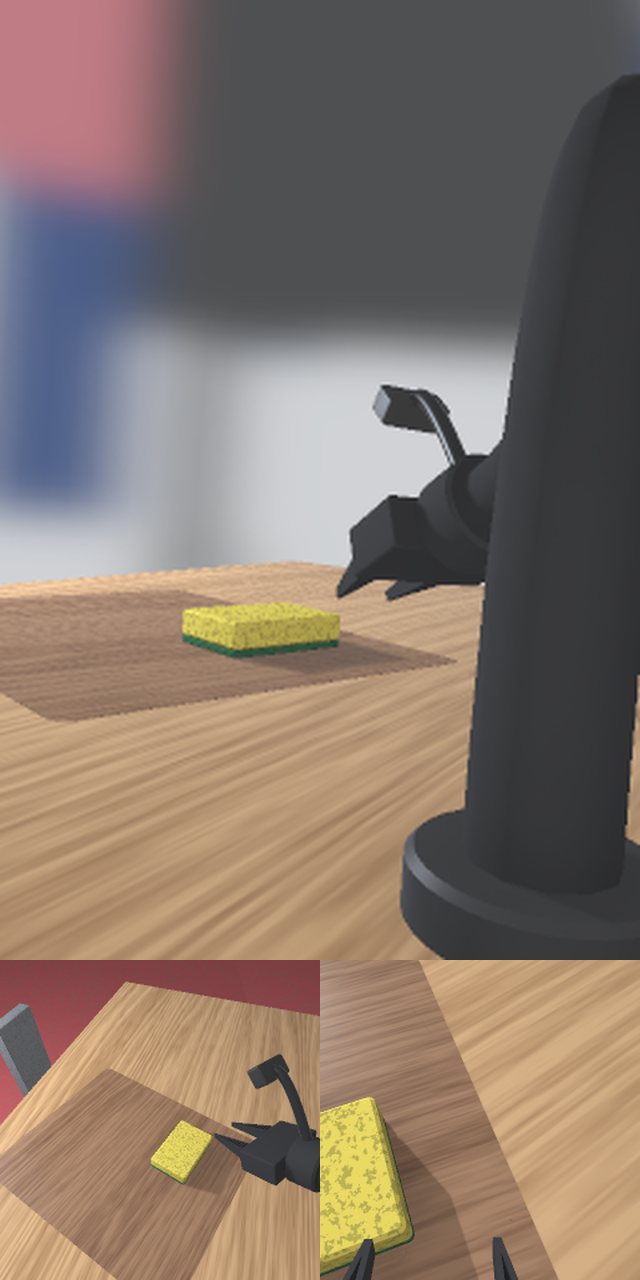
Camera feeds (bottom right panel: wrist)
Tell me if pixel (369, 1086) is beyond 10 cm from the camera. Answer in JSON. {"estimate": true}
Please verify whether the lens is less than 12 cm from pixel (347, 1043). Answer in JSON. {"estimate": false}
How much extra distance from the camera does pixel (583, 1011) have compared with pixel (430, 1167)? I need it in centimeters. Answer in JSON. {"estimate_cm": 5.0}
Tell me the distance from the camera to pixel (550, 1097). I need it in centimeters. Answer in JSON. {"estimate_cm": 22.0}
Estimate, in the real 3D scene, the distance from pixel (628, 1006) to pixel (550, 1097). I need it in centimeters. Answer in JSON. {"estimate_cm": 9.6}
Along the viewing direction, how far away is pixel (628, 1006)? I need it in centimeters. Answer in JSON. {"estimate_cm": 25.2}
Is pixel (320, 1041) at less than 15 cm from the camera? Answer in JSON. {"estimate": false}
